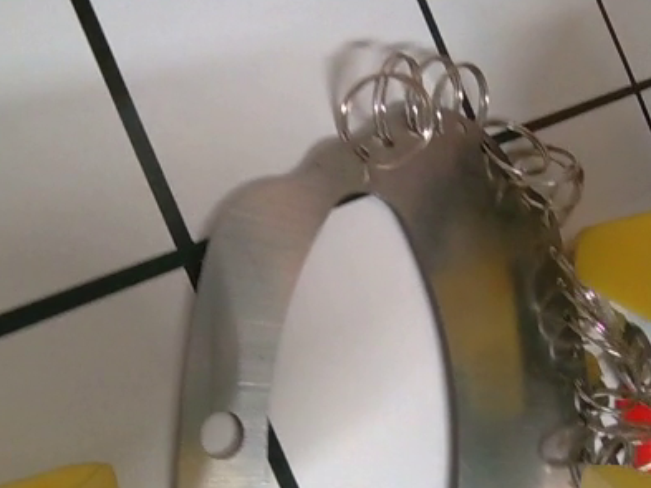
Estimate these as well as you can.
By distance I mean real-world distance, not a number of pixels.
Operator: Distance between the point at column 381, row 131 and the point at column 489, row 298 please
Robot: 5 cm
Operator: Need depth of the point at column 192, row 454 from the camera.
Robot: 12 cm
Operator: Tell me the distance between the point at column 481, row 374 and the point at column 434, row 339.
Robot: 2 cm
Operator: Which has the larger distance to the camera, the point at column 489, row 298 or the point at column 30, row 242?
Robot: The point at column 489, row 298
